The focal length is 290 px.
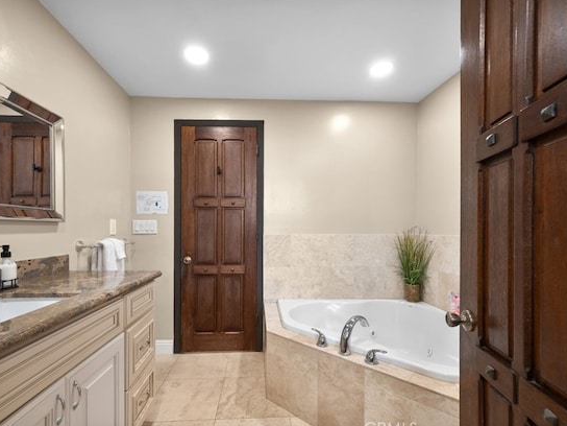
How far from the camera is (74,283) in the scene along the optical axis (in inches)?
52.0

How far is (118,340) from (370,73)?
2.45 metres

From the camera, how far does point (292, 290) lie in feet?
8.97

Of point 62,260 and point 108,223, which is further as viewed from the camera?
point 108,223

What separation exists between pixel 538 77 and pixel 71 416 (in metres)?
1.59

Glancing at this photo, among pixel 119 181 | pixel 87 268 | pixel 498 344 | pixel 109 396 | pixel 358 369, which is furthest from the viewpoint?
pixel 119 181

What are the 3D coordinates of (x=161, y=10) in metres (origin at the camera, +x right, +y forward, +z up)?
(-0.69, 1.60, 1.14)

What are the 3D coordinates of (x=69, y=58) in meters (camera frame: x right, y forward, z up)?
(-1.35, 1.75, 0.96)

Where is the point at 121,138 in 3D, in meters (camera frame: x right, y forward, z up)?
(-1.42, 2.46, 0.65)

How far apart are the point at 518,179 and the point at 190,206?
2.46 m

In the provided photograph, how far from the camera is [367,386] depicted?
152 cm

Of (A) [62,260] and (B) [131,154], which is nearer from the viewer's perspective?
(A) [62,260]

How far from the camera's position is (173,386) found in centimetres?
212

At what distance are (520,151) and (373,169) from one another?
2287mm

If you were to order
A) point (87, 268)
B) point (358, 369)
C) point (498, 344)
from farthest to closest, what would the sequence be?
point (87, 268), point (358, 369), point (498, 344)

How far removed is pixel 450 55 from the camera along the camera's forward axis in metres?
2.10

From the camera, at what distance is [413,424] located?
138 cm

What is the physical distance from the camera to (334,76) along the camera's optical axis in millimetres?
2353

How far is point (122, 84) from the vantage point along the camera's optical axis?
2.40 m

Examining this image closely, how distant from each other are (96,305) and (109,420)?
1.89 feet

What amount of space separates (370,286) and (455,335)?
31.6 inches

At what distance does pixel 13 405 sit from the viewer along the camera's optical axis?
713 millimetres

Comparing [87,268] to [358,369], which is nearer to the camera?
[358,369]
